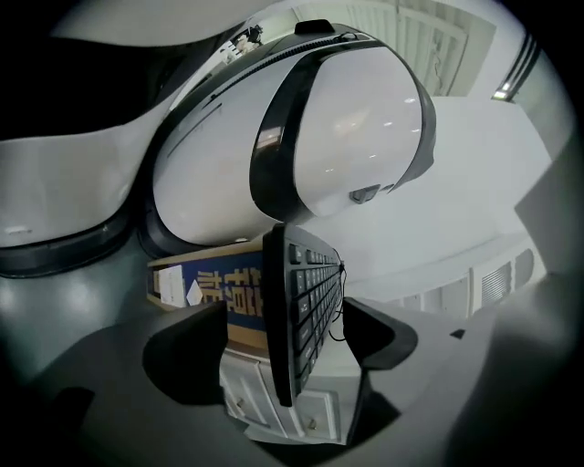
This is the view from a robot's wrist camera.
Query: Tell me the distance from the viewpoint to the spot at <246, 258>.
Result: 18.6 centimeters
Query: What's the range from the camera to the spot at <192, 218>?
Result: 32.9 centimeters
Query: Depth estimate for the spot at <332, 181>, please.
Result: 28.5 centimeters
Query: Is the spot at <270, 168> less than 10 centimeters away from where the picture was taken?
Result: no
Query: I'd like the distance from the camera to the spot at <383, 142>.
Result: 21.1 centimeters
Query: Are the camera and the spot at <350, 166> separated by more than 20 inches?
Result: no
